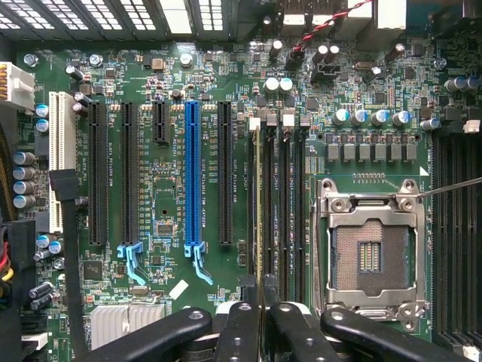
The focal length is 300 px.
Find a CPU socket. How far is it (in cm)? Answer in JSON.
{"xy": [373, 269], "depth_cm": 19.7}
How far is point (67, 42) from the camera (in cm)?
19.3
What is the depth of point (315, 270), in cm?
19.6
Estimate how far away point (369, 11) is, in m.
0.171
